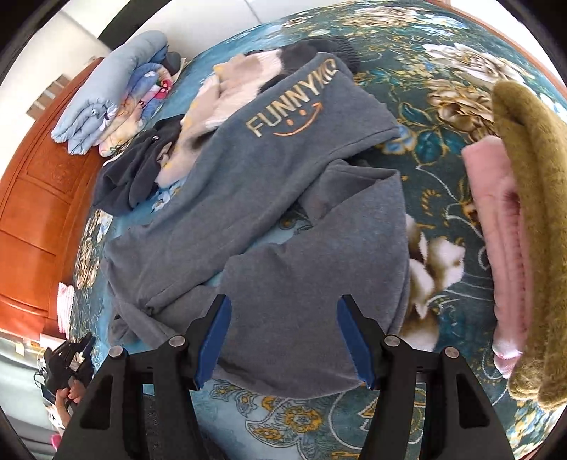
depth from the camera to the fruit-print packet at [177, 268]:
not visible
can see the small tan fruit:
no
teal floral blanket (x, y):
[418, 113]
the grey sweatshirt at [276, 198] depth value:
0.25 m
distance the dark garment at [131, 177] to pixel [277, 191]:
0.37 m
